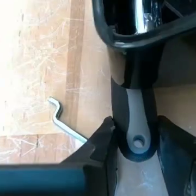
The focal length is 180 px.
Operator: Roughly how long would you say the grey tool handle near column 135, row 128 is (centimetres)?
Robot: 3.7
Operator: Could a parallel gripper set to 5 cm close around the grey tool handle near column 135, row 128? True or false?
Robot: True
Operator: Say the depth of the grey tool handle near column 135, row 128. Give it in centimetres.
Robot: 8.9
